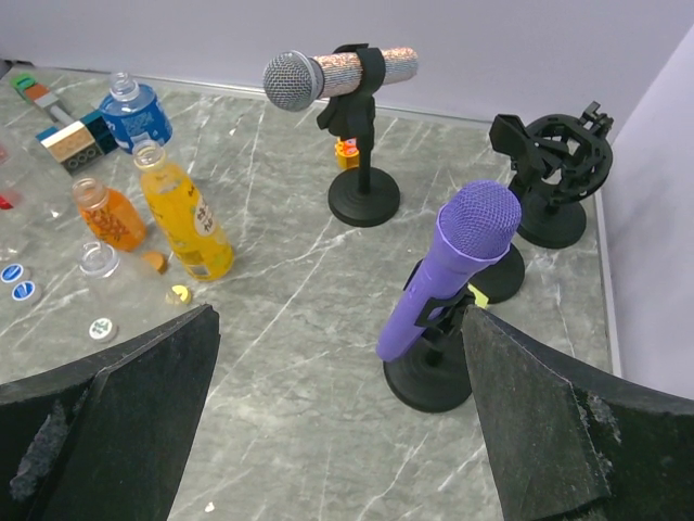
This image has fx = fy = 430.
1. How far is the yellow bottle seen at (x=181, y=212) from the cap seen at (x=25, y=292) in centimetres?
28.8 cm
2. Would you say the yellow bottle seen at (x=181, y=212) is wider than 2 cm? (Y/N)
Y
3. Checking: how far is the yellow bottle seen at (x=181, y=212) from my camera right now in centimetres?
46.9 cm
